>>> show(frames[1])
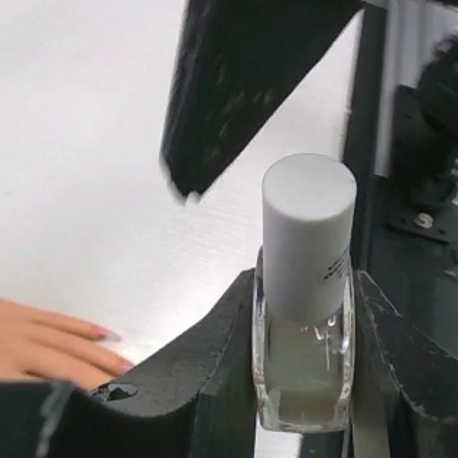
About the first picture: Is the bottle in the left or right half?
right
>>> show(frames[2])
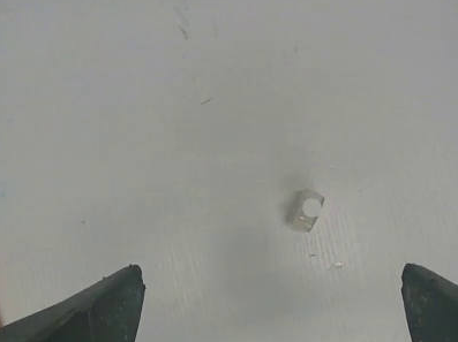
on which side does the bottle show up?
right
